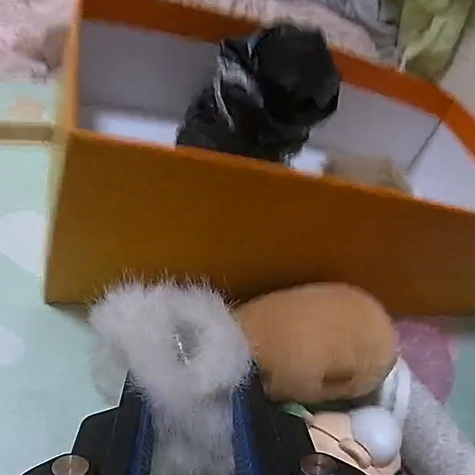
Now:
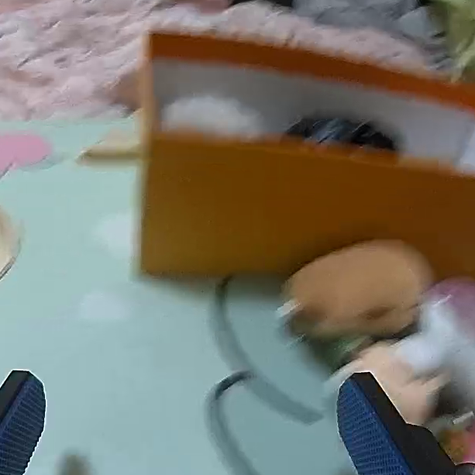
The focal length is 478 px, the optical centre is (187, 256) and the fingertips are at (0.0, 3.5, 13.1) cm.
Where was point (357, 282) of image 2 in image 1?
[312, 337]
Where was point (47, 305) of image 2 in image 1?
out of view
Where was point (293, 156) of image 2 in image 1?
[239, 169]
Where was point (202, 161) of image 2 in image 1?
[133, 167]
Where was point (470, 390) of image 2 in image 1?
[424, 464]
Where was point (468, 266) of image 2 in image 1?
[421, 303]
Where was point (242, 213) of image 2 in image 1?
[174, 239]
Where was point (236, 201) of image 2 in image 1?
[167, 224]
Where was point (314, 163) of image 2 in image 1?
[263, 178]
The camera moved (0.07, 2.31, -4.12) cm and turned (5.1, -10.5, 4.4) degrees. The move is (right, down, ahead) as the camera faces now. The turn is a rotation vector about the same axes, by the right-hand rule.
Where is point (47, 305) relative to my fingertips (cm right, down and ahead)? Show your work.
Same point in image 1: out of view, so can't triangulate
Depth ~ 18.4 cm
Right of the camera ~ -5.6 cm
Down from the camera ~ 1.9 cm
Offset = (right, down, depth) - fingertips = (-5.6, 1.9, 18.4) - (0.0, 3.5, 13.1) = (-5.6, -1.6, 5.3) cm
Is that point where the fingertips would close? no
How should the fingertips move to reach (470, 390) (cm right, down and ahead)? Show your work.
Same point in image 1: (424, 464)
Lens distortion: too large to triangulate
Depth ~ 15.1 cm
Right of the camera ~ 10.6 cm
Down from the camera ~ 5.0 cm
Offset = (right, down, depth) - fingertips = (10.6, 5.0, 15.1) - (0.0, 3.5, 13.1) = (10.6, 1.5, 2.0) cm
Is that point where the fingertips would close? no
